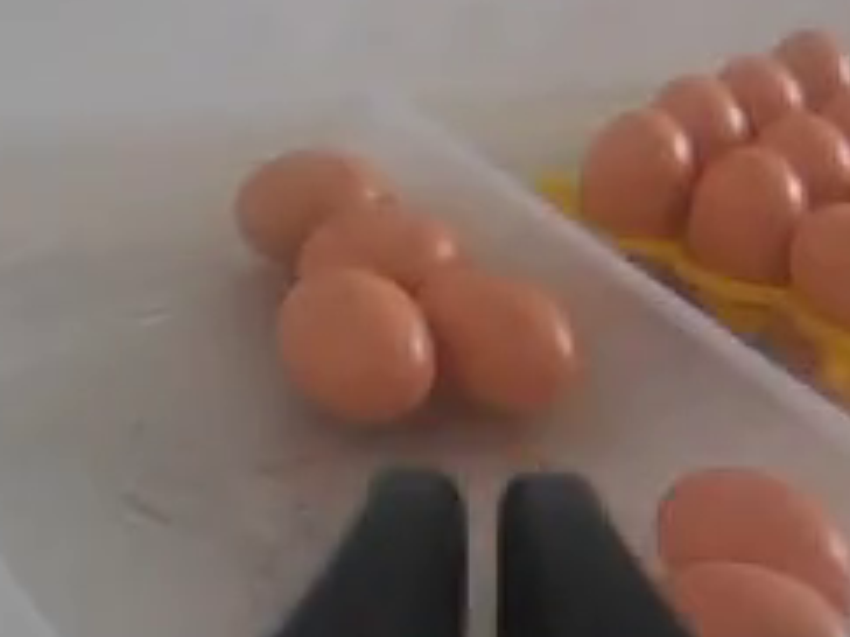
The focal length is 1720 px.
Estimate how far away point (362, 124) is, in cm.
68.1
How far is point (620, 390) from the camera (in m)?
0.54
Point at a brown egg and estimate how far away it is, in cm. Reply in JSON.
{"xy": [355, 344], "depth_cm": 51.3}
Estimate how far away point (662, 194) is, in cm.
63.2
